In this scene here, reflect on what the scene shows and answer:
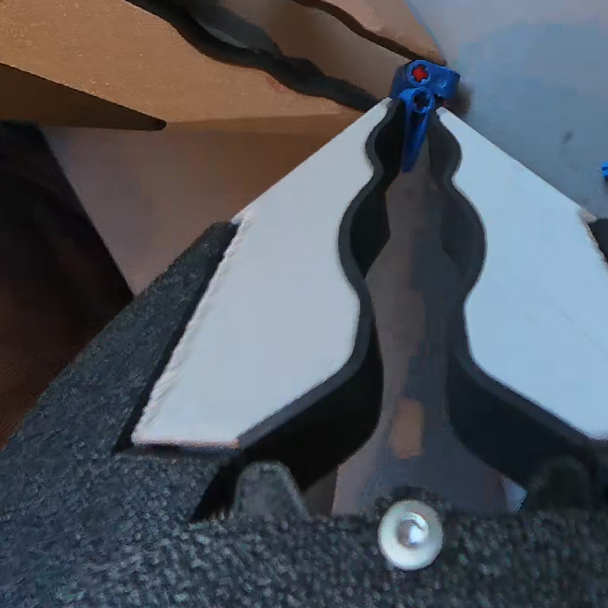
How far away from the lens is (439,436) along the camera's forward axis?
0.540 feet

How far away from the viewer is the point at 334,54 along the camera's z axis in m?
0.168

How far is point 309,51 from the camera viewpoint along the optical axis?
17.3cm

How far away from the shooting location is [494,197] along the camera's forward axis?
0.096 m

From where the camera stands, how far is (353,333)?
0.079m

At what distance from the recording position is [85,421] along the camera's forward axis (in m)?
0.076

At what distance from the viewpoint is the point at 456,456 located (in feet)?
0.533

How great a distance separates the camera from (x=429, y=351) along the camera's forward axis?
163 mm
